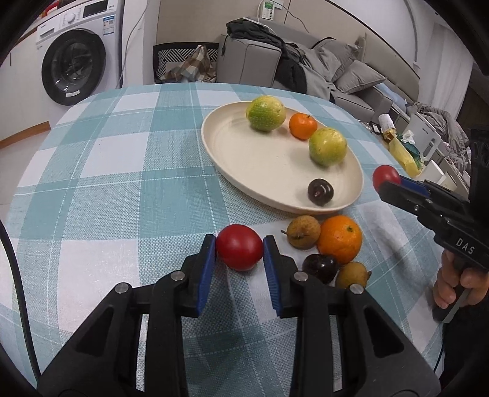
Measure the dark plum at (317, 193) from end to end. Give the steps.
Real size ≈ 2.5 cm
Edge pixels: (310, 201), (329, 182)
Apparent size = √((329 − 310)² + (201 − 182)²) = 27 px
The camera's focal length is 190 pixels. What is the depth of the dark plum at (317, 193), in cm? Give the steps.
Distance from the camera = focal length × real size / apparent size = 190 × 2.5 / 27 = 17.6 cm
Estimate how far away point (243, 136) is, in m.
0.227
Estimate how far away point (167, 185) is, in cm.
16.2
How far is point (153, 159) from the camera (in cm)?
18.1
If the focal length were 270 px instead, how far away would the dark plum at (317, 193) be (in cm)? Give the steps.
Distance from the camera = focal length × real size / apparent size = 270 × 2.5 / 27 = 25.0 cm
